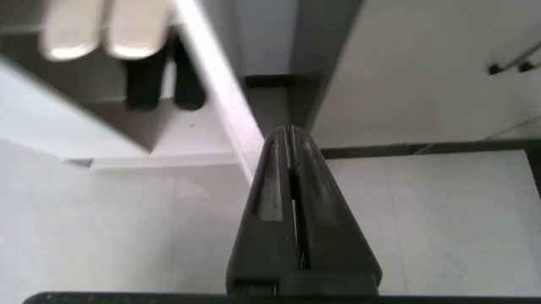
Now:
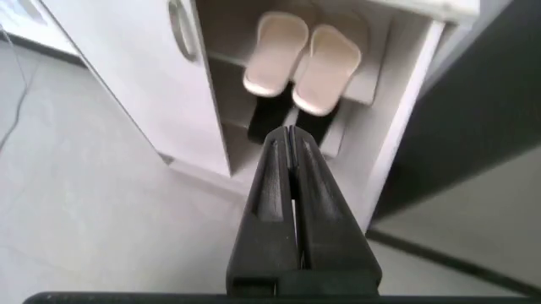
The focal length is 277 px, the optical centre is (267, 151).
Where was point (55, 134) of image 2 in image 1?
out of view
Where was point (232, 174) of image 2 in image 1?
[150, 151]
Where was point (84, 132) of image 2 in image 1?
out of view
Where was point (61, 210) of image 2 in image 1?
out of view
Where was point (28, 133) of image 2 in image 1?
out of view
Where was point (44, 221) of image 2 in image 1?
out of view
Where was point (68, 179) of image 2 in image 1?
out of view
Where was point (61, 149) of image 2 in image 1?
out of view
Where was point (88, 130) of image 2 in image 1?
out of view
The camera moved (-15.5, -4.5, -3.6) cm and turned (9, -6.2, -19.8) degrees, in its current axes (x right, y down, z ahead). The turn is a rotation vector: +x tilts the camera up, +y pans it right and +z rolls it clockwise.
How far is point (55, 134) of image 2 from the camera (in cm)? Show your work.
Same point in image 1: out of view, so can't triangulate
Depth by eye ≈ 105.0 cm
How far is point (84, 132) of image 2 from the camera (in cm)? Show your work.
Same point in image 1: out of view, so can't triangulate
Depth by eye ≈ 104.9 cm
